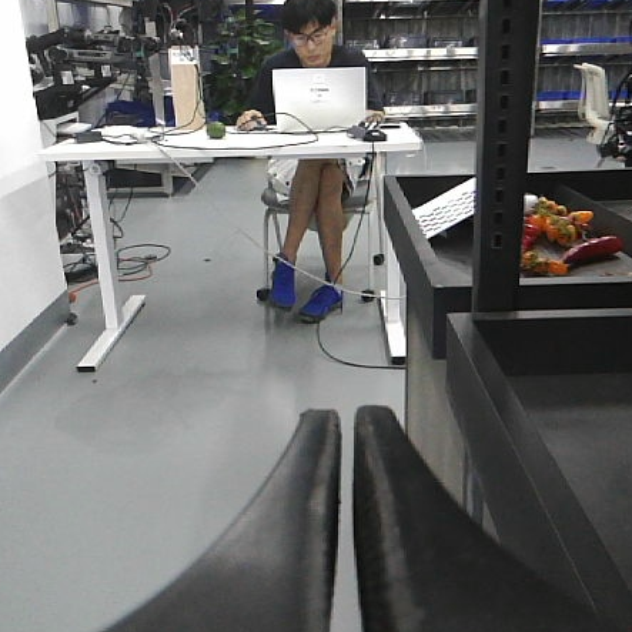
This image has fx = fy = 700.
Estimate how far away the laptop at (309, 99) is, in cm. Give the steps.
Actual span: about 31.9 cm
Edges: (275, 101), (366, 98)
Span in the image = sqrt((366 - 275)^2 + (101 - 98)^2) = 91 px
Distance from the camera = focal length * actual span / span in the image = 700 * 31.9 / 91 = 245.4 cm
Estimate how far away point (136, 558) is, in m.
1.562
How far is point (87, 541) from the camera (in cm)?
161.6
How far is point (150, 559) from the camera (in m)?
1.557
